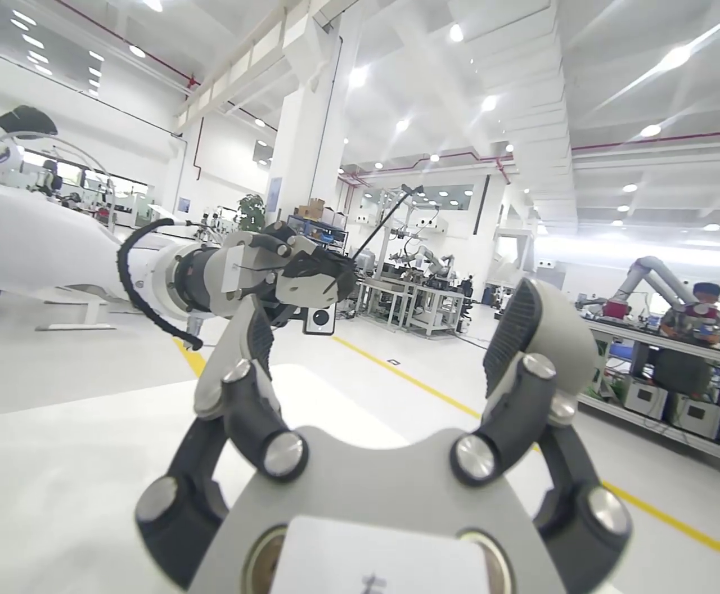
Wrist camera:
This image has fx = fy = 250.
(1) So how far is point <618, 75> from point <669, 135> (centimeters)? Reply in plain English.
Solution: Point <618, 75> and point <669, 135> sit about 153.1 cm from each other.
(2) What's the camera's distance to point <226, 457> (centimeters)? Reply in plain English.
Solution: Point <226, 457> sits 37.3 cm from the camera.
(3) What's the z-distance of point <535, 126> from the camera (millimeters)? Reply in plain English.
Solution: Measured from the camera, point <535, 126> is 4280 mm away.
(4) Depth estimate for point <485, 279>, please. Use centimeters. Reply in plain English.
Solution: In camera coordinates, point <485, 279> has a depth of 613.4 cm.
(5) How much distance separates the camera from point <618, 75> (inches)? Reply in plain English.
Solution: Relative to the camera, point <618, 75> sits at a depth of 142.4 in.
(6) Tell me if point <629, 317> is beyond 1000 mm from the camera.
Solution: yes
